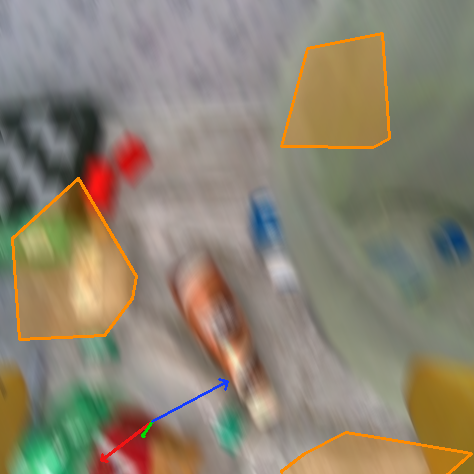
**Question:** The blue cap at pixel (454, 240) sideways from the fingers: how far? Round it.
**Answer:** 25 cm to the right

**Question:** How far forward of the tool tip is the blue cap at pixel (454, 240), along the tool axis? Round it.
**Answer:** About 28 cm

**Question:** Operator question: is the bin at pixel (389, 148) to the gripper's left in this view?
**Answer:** No

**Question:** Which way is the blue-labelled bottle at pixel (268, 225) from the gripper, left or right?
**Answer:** Right

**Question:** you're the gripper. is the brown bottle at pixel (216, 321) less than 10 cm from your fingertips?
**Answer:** No

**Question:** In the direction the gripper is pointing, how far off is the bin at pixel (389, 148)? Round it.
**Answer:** About 28 cm

